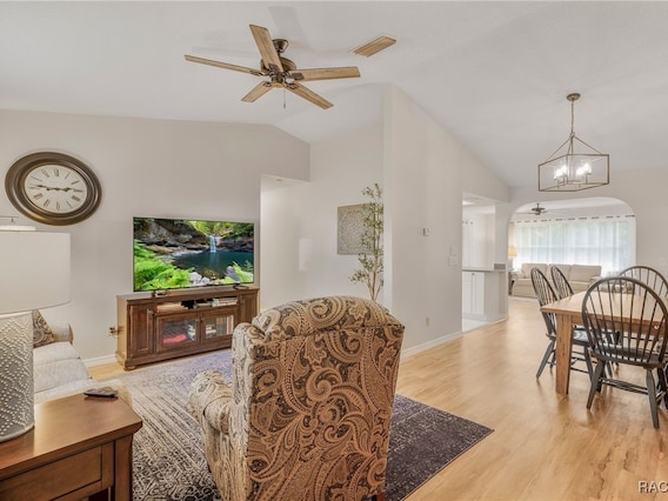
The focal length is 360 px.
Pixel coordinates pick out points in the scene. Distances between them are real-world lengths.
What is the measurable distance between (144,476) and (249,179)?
12.1 ft

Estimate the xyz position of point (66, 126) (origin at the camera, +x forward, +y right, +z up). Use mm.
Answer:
(3679, -2652, 1233)

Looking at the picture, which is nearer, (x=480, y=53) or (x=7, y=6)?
(x=7, y=6)

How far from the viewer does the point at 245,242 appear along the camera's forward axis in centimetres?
473

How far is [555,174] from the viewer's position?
3623 millimetres

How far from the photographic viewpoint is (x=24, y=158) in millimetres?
3466

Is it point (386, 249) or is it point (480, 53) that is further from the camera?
point (386, 249)

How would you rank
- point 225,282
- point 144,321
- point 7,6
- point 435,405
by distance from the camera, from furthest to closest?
point 225,282, point 144,321, point 435,405, point 7,6

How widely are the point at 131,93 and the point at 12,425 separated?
10.3 feet

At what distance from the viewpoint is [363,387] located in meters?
1.43

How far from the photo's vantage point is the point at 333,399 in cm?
136

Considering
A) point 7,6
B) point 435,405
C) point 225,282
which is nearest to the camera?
point 7,6

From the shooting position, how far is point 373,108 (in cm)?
454

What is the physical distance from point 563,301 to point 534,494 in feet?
6.67

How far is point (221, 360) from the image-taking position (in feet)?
13.0

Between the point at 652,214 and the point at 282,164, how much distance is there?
5422 mm

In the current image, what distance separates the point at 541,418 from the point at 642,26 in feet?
10.3

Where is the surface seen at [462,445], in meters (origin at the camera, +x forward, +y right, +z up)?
(2.26, 0.83, -1.25)

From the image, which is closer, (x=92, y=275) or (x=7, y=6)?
(x=7, y=6)

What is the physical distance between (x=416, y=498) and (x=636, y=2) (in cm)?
360

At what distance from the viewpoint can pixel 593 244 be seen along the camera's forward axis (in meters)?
8.75

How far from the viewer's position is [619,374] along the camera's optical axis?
3.45 m

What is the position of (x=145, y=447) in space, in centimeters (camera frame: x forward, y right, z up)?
(229, -117, -123)
